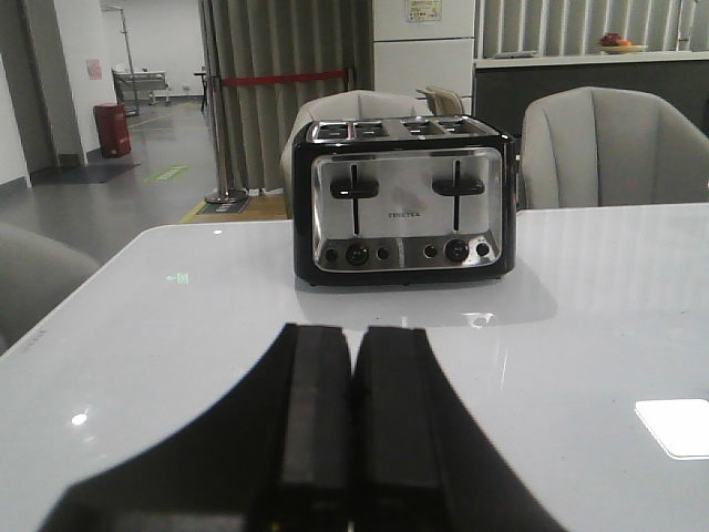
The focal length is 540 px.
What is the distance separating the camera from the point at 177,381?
0.478 m

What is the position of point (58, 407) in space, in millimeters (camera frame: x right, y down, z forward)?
(-245, 137, 451)

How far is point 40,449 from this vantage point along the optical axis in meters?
0.402

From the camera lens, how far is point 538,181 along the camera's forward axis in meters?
1.299

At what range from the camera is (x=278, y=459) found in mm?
75

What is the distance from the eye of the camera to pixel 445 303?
1.993 ft

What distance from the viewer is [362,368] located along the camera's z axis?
10.0 cm

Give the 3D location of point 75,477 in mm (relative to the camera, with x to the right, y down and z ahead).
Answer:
(-190, 160, 373)

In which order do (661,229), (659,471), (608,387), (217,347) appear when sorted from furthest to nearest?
(661,229) > (217,347) > (608,387) > (659,471)

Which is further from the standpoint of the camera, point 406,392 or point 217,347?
point 217,347

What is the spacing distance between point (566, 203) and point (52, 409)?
1.226m

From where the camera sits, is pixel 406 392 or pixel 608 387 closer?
pixel 406 392

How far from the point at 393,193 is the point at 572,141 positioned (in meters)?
0.957

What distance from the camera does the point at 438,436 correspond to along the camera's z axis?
0.266ft

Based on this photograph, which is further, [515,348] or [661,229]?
[661,229]

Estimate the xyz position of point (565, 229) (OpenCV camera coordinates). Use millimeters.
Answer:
(323, -17, 838)

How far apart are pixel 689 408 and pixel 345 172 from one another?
0.382 metres

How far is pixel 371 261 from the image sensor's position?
2.054 feet

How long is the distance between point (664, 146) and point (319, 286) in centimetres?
110.8

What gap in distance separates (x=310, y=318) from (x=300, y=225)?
0.358 ft

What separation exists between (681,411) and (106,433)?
43.6 centimetres

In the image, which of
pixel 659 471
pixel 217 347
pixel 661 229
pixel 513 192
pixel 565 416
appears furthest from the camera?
pixel 661 229

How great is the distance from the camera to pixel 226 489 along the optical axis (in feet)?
0.210
